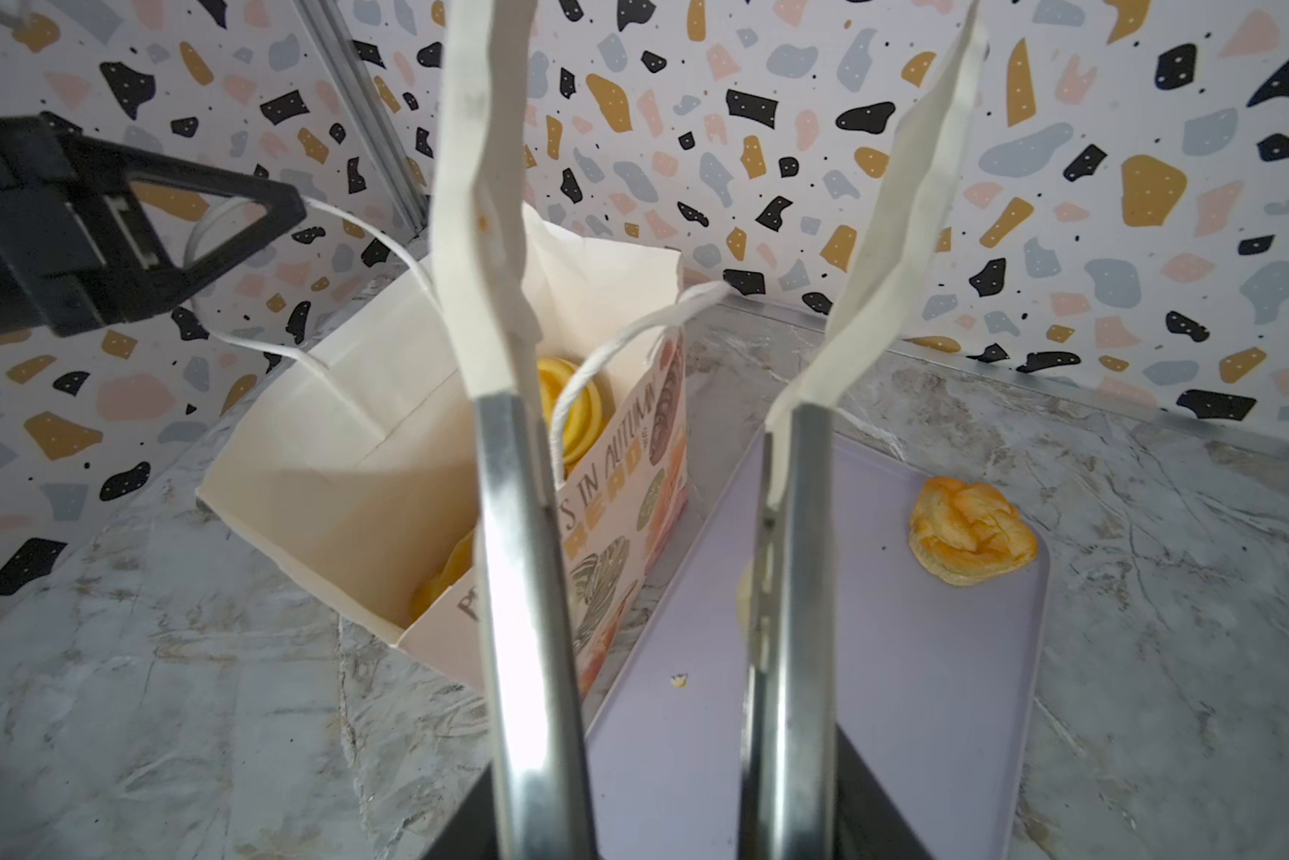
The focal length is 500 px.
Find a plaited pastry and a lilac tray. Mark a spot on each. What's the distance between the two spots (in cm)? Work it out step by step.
Plaited pastry: at (974, 530), depth ≈ 40.5 cm
Lilac tray: at (899, 720), depth ≈ 36.9 cm
Offset across the image ≈ 14.6 cm
Depth offset = 40.5 - 36.9 = 3.6 cm
Total distance = √(offset across the image² + depth offset²) = √(14.6² + 3.6²) = 15.0 cm
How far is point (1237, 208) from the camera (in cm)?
39.3
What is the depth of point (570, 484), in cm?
20.2
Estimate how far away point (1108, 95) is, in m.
0.38
